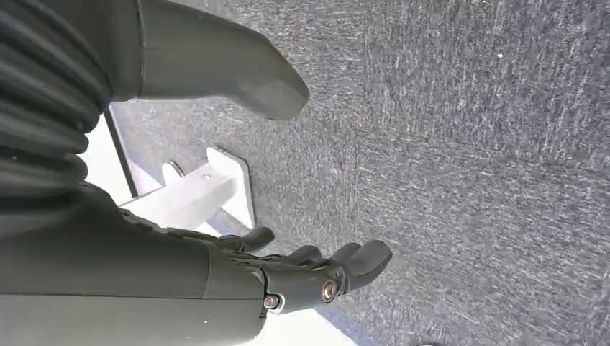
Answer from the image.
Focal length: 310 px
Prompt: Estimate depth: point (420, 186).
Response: about 30.9 inches

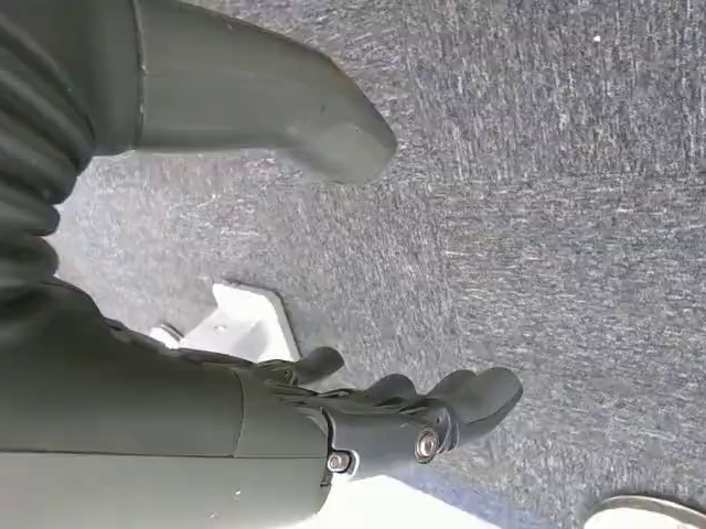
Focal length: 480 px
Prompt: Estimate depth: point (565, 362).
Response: about 33.2 inches

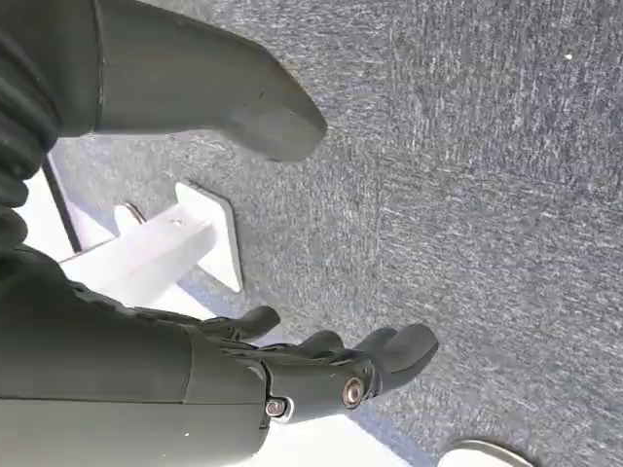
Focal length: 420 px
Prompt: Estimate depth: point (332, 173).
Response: about 39.2 inches

